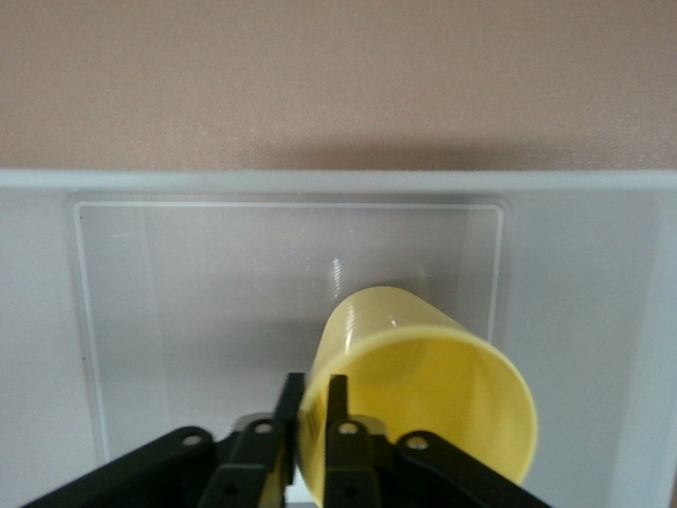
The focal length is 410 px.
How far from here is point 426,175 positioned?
0.645ft

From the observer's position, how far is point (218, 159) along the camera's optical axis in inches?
7.71

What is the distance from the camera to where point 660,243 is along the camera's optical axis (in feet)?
0.666

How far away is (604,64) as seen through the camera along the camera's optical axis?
0.187 m

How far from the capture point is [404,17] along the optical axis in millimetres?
183

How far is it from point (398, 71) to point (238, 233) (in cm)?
10.8

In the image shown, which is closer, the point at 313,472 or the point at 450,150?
the point at 313,472

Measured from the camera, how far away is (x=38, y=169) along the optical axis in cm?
19.6

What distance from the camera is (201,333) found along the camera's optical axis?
21.4 cm

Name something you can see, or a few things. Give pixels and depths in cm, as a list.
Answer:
- cup (424,392): 21.3 cm

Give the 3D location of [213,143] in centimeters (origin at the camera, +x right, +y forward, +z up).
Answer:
(-6.1, 19.4, 5.5)

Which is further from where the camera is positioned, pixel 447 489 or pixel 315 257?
pixel 315 257

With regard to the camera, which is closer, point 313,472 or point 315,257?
point 313,472

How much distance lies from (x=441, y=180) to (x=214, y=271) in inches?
4.77

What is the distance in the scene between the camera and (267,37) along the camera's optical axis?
7.29 inches

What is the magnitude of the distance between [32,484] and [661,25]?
392mm

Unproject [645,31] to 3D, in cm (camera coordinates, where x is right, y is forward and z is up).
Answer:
(13.7, 18.4, 10.2)

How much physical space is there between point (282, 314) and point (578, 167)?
0.162 metres
